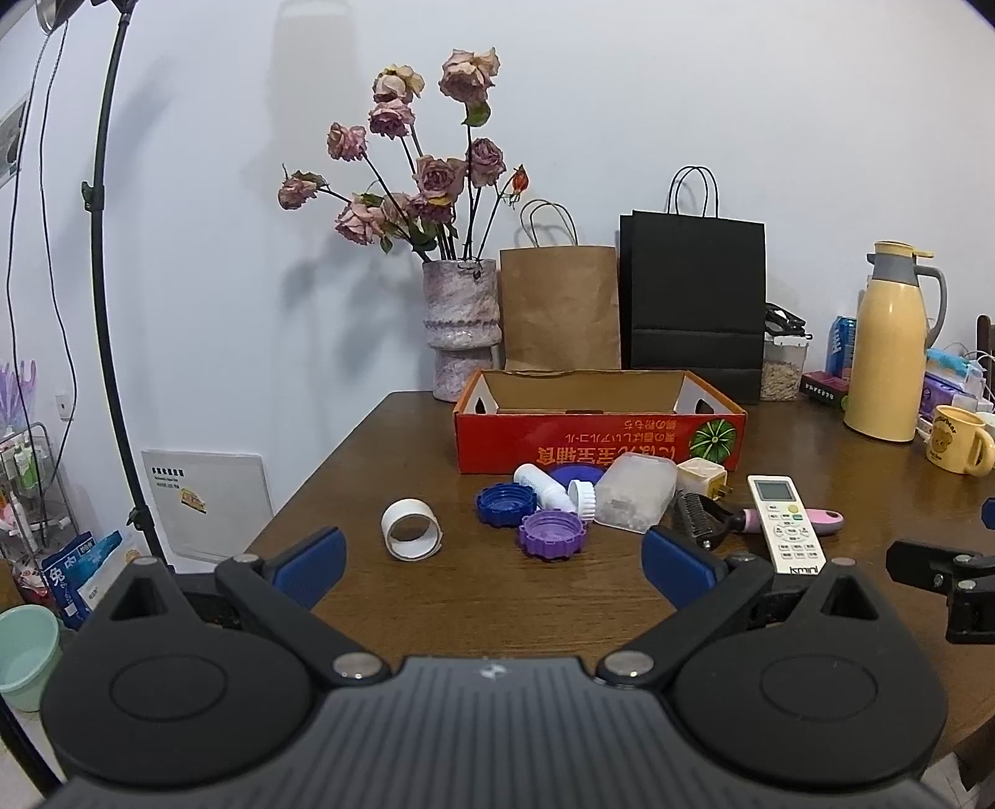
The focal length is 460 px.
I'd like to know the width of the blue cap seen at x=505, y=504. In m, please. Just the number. 0.05
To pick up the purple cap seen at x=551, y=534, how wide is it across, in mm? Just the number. 53
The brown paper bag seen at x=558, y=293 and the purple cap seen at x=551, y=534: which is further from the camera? brown paper bag
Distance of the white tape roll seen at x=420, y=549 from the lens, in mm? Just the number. 366
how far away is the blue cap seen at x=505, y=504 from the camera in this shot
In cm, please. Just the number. 41
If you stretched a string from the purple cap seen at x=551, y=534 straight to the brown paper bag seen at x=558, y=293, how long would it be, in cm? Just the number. 53
